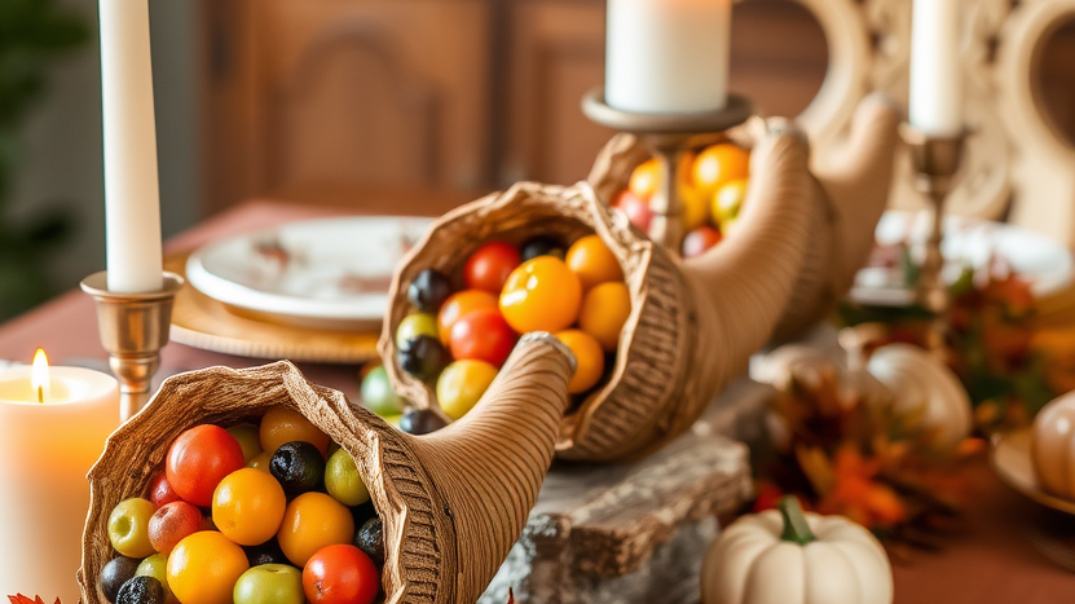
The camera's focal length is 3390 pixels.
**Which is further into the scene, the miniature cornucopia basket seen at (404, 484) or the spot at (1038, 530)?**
The spot at (1038, 530) is further.

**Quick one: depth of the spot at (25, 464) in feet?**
Approximately 5 ft.

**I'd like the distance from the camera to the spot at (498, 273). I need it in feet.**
Its depth is about 5 ft.

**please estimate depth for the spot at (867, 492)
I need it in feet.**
The spot at (867, 492) sits about 5 ft away.

